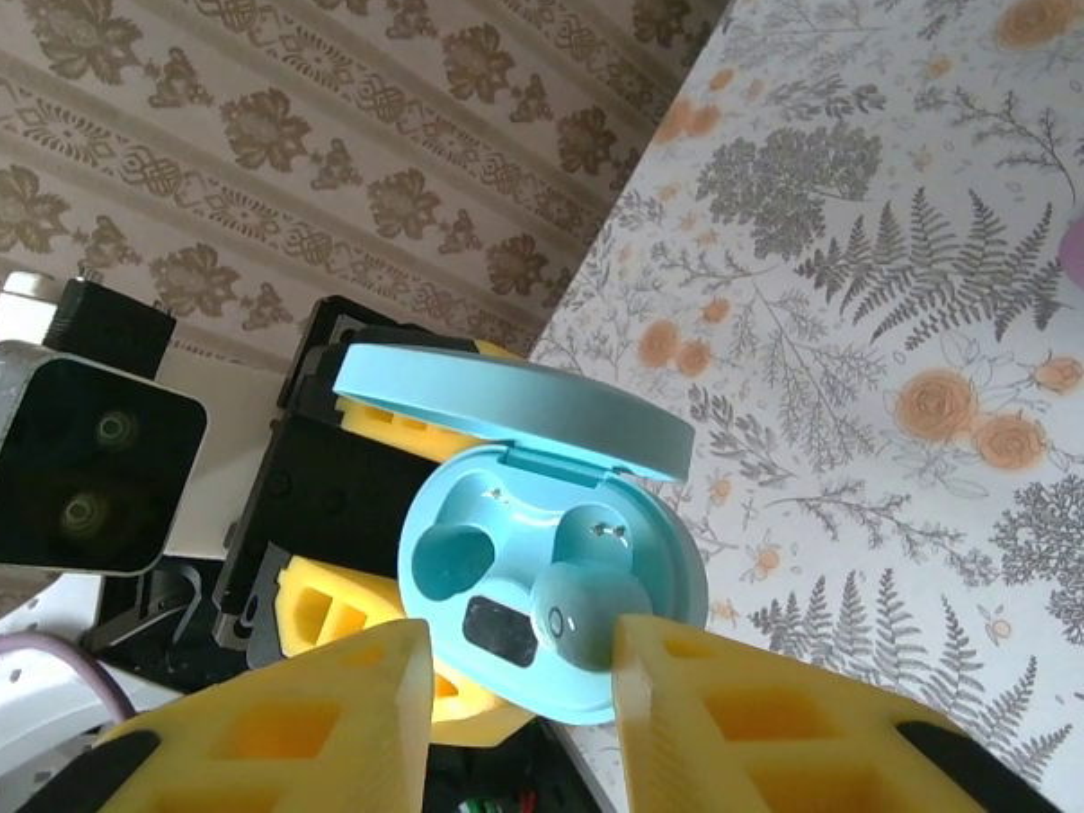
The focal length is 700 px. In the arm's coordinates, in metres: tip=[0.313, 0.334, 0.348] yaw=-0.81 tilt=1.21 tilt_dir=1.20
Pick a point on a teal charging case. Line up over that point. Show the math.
Teal charging case: pixel (554, 571)
Spot straight below the gripper: (591, 660)
Gap right in the picture: about -0.005 m
Gap up in the picture: about 0.014 m
Picture right, in the arm's axes = (cos(yaw), sin(yaw)) = (cos(-0.81), sin(-0.81)) = (0.689, -0.724)
Picture up, in the arm's axes = (-sin(yaw), cos(yaw)) = (0.724, 0.689)
Move = gap right * picture right + gap up * picture up = -0.005 * (0.689, -0.724) + 0.014 * (0.724, 0.689) = (0.007, 0.013) m
Target = tip + move = (0.313, 0.334) + (0.007, 0.013) = (0.320, 0.347) m
Length of the move = sqrt(0.007^2 + 0.013^2) = 0.015 m
Already lined up (within 0.02 m)? 0.015 < 0.02, so yes
